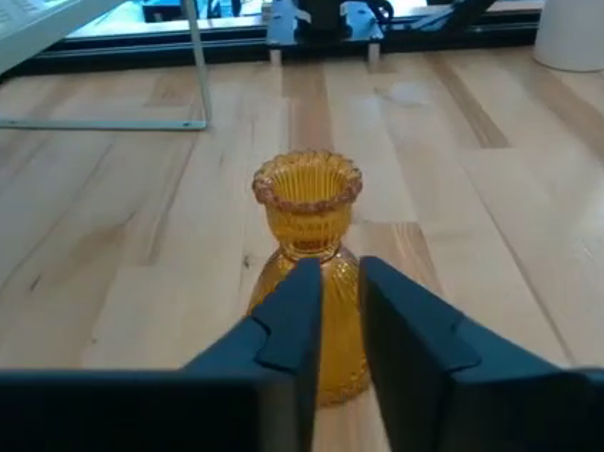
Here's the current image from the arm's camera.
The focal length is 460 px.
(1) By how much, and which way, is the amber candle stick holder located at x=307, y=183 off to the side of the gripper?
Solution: left 0.3 inches
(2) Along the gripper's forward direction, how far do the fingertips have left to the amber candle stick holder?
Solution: roughly 2.6 inches
